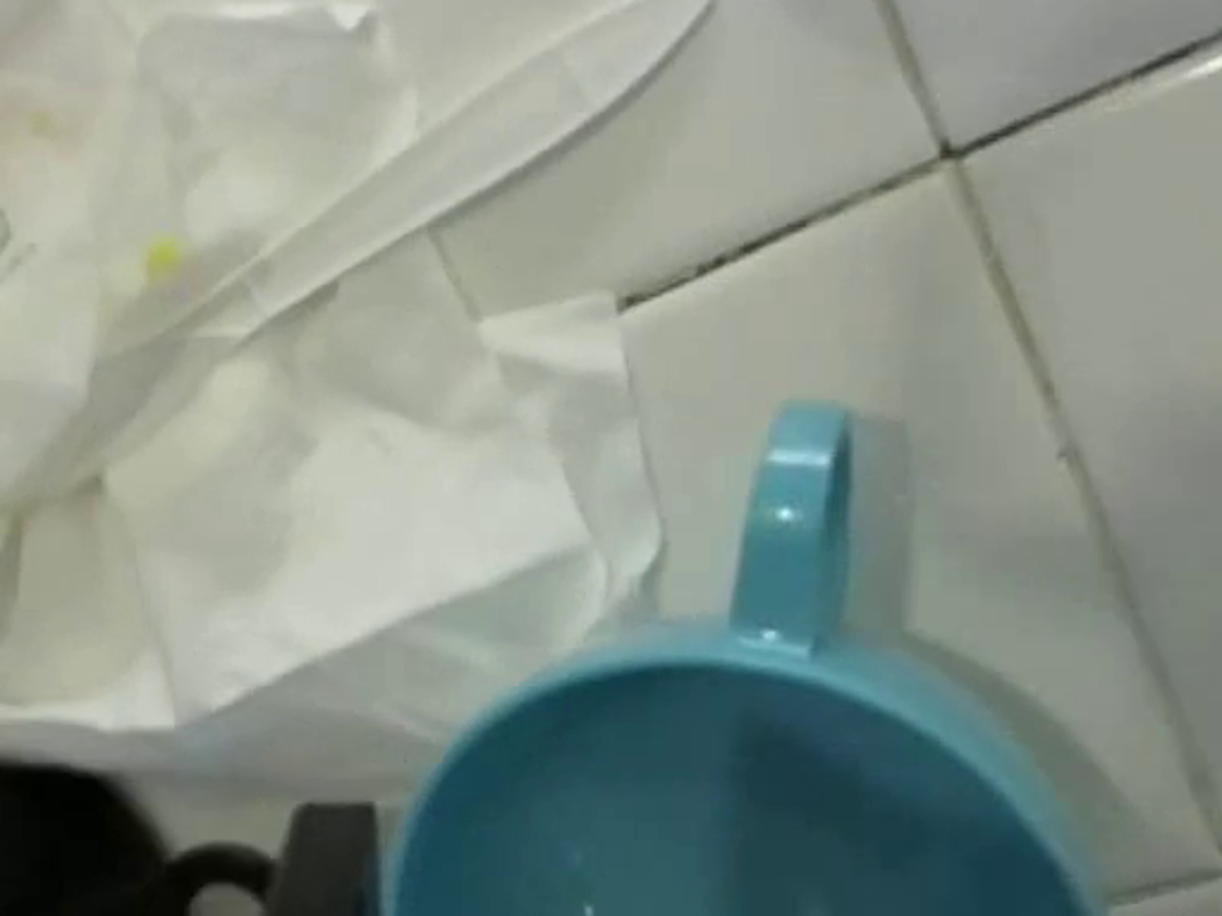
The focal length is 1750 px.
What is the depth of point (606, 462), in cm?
26.1
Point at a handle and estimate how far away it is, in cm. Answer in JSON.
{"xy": [790, 584], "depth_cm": 22.3}
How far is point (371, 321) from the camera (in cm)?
26.4
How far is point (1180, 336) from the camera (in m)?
0.229
